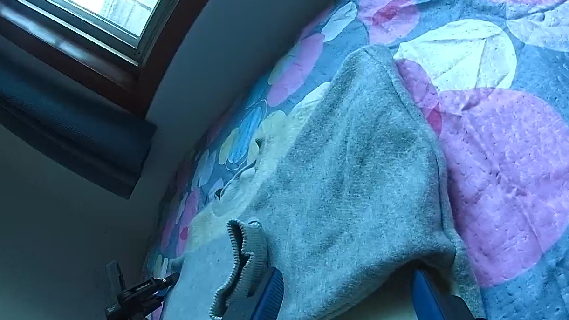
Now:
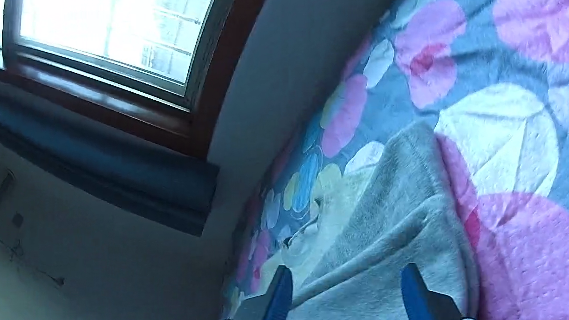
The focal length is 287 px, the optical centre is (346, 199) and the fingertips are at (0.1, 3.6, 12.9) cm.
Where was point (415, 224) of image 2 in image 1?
[374, 113]
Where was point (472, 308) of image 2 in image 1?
[442, 192]
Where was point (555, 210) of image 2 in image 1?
[518, 96]
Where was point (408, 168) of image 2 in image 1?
[366, 72]
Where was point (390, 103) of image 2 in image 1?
[347, 50]
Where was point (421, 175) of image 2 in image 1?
[380, 74]
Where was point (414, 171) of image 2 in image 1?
[372, 72]
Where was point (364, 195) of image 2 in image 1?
[314, 111]
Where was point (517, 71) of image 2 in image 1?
[478, 11]
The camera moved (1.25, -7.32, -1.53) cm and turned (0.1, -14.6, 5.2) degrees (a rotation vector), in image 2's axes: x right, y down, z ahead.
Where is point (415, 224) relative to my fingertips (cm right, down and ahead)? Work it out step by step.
Same point in image 1: (374, 113)
Lens distortion: small
Without the rotation = (374, 113) rotated by (-0.1, 14.6, -5.2) degrees = (443, 103)
Parallax in y = 103 − 224 = -121 px
Pixels from centre = 103 − 199 = -96 px
Depth = (focal length × move down − pixels from centre × move ahead) / parallax = (287 × (-7.32) − (-96) × (-1.53)) / (-121) = (-2100.84 − 146.88) / (-121) = -2247.72 / (-121) = 18.6 cm
Right of the camera ≈ 4.6 cm
Down from the camera ≈ 1.7 cm
Offset = (right, down, depth) − fingertips = (4.6, 1.7, 18.6) − (0.1, 3.6, 12.9) = (4.5, -1.9, 5.7) cm
Is that point where the fingertips would close? no
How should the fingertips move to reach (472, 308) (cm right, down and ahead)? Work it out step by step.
Same point in image 1: (442, 192)
Lens distortion: too large to triangulate
Depth ≈ 13.2 cm
Right of the camera ≈ 6.6 cm
Down from the camera ≈ 5.7 cm
Offset = (right, down, depth) − fingertips = (6.6, 5.7, 13.2) − (0.1, 3.6, 12.9) = (6.5, 2.1, 0.3) cm
Is that point where the fingertips would close? no
